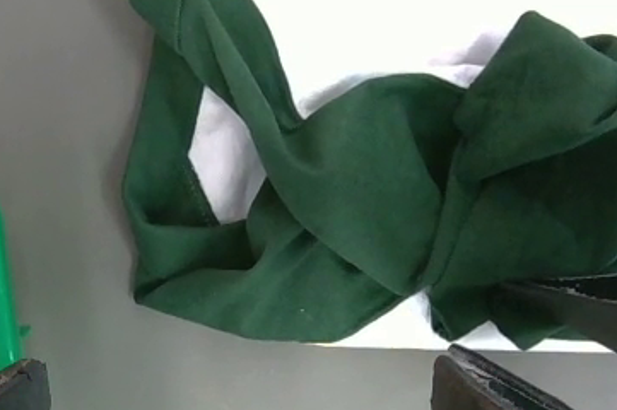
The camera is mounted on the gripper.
Does the direction the gripper faces take it within 2.1 cm of the white fabric at (x=351, y=19)? (Y/N)
Answer:
N
Along the gripper's pointing direction, would the white fabric at (x=351, y=19) lie beyond a 7 cm advance? (Y/N)
Answer:
Y
